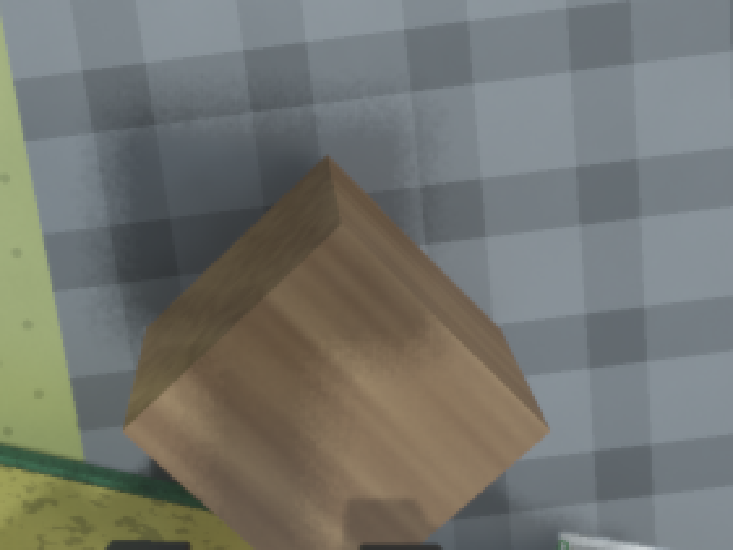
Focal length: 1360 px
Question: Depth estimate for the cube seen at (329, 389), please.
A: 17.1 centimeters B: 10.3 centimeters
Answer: A

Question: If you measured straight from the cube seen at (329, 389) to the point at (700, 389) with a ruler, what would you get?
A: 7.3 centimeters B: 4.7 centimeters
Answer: A

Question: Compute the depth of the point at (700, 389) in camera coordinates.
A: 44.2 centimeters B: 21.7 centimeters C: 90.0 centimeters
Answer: B

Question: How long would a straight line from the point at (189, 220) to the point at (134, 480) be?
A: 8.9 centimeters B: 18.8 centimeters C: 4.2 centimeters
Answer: C

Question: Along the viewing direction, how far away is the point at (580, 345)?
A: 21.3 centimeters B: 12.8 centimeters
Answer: A

